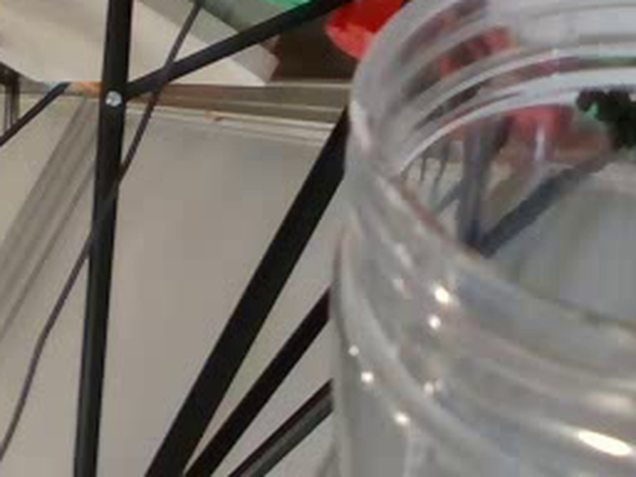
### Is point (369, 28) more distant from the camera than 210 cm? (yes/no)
no

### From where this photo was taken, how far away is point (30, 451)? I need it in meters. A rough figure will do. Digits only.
2.55

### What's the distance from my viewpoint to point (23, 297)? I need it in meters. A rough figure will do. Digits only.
3.10

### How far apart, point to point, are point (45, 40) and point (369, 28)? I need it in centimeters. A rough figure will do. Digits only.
90

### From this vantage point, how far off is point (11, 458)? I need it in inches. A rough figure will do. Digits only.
104

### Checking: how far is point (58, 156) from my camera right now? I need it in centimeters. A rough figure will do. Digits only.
318

